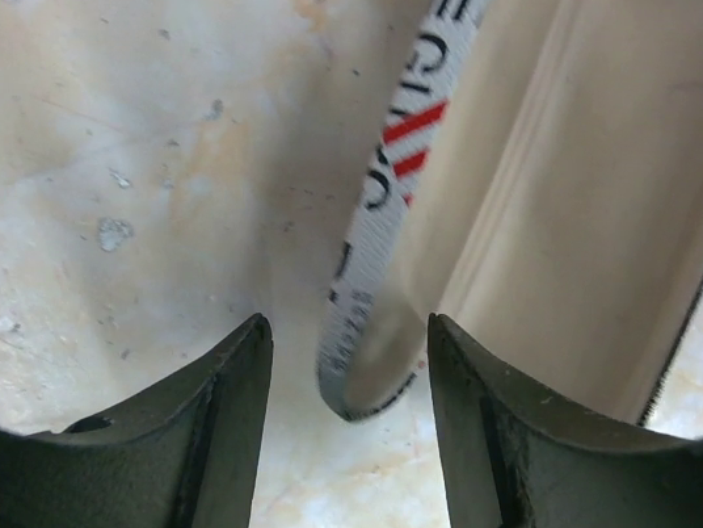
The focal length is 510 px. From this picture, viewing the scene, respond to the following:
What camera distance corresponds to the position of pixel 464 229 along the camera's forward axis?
169mm

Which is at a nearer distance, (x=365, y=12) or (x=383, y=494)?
(x=365, y=12)

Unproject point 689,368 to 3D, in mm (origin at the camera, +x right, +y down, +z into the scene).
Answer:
(132, 41, 200)

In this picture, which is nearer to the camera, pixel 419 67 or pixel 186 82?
pixel 419 67

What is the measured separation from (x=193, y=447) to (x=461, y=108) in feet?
0.41

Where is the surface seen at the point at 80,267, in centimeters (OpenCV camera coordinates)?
(-7.4, 0.1, 13.7)

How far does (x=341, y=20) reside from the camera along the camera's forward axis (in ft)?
0.47

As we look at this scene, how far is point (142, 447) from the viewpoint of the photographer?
60mm

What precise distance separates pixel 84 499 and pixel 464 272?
13.8 centimetres

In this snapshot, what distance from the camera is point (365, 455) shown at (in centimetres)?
16.9

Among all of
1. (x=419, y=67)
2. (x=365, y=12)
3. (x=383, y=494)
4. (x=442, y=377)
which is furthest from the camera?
(x=383, y=494)

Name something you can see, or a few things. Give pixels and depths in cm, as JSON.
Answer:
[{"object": "case", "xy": [551, 143], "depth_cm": 17.1}]

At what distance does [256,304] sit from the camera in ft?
0.50

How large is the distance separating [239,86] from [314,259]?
2.09 inches

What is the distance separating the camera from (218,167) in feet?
0.47

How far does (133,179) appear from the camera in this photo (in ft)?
0.45

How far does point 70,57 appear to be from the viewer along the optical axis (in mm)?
128
